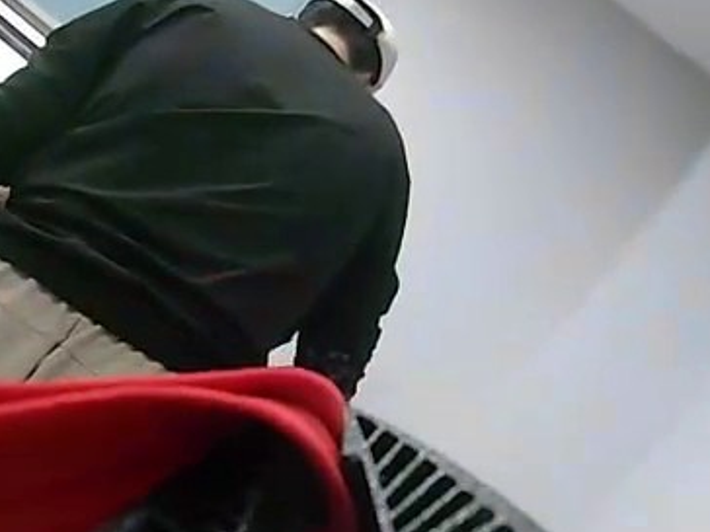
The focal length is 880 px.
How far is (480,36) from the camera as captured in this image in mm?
2150

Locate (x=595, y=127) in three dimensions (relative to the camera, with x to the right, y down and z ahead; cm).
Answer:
(57.4, -33.0, 209.3)

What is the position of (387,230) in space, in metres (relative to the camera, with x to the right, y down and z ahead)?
(0.038, -0.041, 1.037)

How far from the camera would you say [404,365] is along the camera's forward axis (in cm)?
194.8

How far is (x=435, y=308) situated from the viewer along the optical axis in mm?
1980

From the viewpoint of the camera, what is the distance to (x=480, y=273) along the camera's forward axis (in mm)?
2001

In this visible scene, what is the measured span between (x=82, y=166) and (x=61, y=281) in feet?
0.405

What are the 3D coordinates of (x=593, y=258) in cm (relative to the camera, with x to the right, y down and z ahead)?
(54.8, -1.8, 201.2)

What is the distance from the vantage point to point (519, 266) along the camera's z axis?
200.6cm

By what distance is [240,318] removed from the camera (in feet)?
2.956

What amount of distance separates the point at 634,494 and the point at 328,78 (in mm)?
1013

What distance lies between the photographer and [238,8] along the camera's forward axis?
0.991m

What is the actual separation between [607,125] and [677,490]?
95.0 cm

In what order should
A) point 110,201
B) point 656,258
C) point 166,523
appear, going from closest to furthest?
1. point 166,523
2. point 110,201
3. point 656,258

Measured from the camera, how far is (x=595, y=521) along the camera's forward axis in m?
1.628

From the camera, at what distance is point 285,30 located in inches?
39.69

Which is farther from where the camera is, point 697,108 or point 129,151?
point 697,108

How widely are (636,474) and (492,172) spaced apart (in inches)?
30.29

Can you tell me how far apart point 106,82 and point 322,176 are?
0.245 m

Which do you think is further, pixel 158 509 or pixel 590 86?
pixel 590 86

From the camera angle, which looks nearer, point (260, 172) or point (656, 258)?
point (260, 172)

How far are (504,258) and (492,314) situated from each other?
13.6 centimetres

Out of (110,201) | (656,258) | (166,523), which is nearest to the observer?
(166,523)
